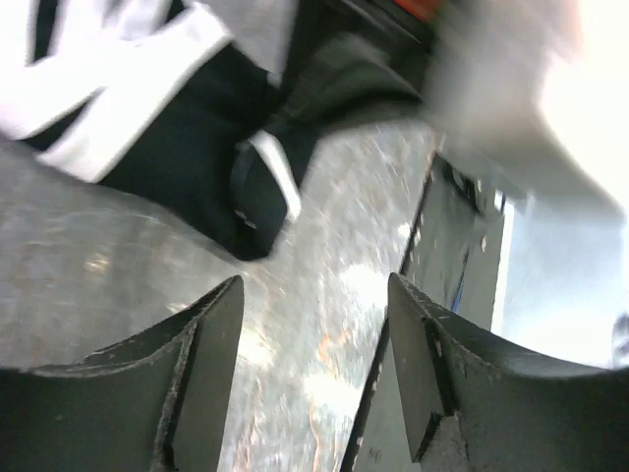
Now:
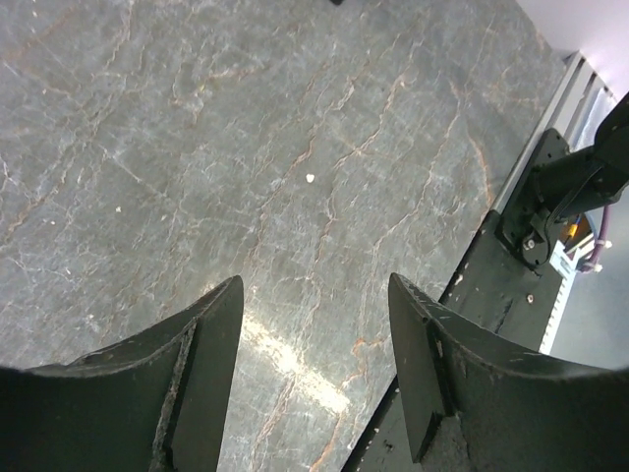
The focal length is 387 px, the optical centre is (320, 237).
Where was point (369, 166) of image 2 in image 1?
hidden
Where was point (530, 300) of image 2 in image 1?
[483, 244]
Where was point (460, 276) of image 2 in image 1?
[418, 234]
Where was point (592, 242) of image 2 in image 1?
hidden
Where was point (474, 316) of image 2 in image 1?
[436, 275]
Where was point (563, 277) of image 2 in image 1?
[506, 214]
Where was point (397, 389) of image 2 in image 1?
[373, 388]
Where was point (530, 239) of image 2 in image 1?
[477, 178]
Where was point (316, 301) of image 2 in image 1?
[265, 303]
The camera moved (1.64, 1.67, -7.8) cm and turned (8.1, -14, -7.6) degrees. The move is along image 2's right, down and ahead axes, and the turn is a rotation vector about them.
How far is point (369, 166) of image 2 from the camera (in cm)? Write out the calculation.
Match in image 1: hidden, so can't triangulate
Depth: about 33.1 cm
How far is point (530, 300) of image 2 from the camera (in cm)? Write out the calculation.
Match in image 1: (483, 244)
Lens distortion: small
Without the rotation = (483, 244) rotated by (-8.1, 14, 7.6) degrees = (607, 337)
Parallax in x = 607 - 530 = 77 px
Pixels from centre = 607 - 320 = 287 px
Depth = (focal length * move right - pixels from centre * move ahead) / parallax = (387 * 1.64 - 287 * (-7.8)) / 77 = (634.68 - (-2238.6)) / 77 = 2873.28 / 77 = 37.3 cm
